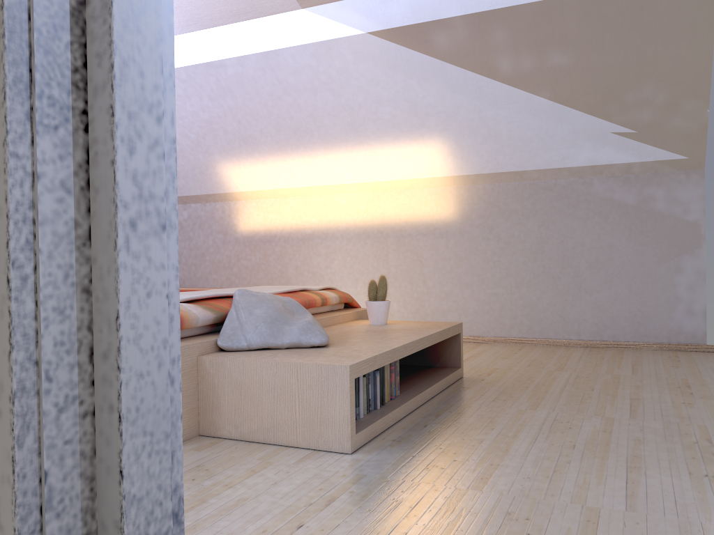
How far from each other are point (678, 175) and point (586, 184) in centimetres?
59

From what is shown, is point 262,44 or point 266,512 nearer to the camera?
point 266,512

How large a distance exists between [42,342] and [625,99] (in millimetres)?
4153

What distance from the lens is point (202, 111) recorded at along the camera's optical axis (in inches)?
201

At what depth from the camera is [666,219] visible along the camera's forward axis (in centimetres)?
428

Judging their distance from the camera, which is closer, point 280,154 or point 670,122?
point 670,122

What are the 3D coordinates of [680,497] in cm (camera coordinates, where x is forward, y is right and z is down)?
(169, 89, 63)

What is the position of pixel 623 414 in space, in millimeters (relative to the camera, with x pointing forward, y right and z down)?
(2588, 1113, 614)

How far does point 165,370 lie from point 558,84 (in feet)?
13.0

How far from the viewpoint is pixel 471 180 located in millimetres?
4809

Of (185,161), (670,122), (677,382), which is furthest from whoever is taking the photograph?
(185,161)

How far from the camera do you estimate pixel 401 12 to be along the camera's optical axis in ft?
13.2

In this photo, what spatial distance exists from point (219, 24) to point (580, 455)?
3801 millimetres

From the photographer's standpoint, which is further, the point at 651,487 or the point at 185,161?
the point at 185,161

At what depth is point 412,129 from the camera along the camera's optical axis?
4.64 m

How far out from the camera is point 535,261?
15.3ft

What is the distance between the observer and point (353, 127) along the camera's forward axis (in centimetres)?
478

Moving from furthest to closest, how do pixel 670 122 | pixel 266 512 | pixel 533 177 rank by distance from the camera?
pixel 533 177 → pixel 670 122 → pixel 266 512

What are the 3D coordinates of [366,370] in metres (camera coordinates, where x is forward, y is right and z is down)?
(2.24, 0.03, 0.37)

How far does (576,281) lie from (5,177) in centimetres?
443

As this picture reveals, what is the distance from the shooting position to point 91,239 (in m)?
0.62

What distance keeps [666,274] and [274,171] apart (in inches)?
125

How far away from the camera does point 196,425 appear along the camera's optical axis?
7.75 feet
